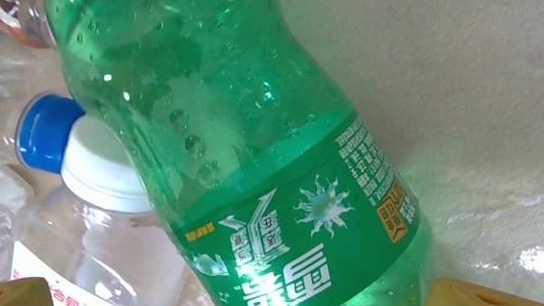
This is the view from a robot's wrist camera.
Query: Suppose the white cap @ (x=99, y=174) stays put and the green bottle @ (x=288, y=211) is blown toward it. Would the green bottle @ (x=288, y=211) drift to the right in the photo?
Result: No.
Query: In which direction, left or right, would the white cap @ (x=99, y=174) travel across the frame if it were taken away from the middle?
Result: Left.
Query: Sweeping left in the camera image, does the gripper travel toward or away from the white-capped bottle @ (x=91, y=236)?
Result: Toward.
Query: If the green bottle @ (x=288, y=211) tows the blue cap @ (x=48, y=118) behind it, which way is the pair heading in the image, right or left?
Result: Right.
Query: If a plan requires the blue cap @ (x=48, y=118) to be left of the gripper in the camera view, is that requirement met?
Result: Yes.
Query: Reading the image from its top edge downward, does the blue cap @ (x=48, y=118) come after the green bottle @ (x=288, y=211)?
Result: No.
